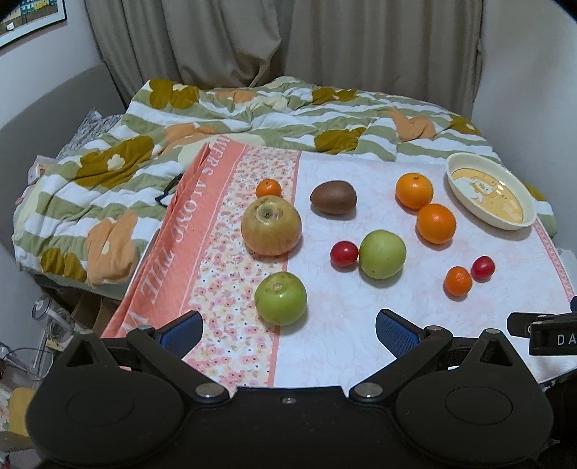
Scanning the photo from its left edge to its right, does the centre come before or after the green apple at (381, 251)?
Before.
Once the photo is flipped left to right, which side of the frame holds the green apple, left or right?
Left.
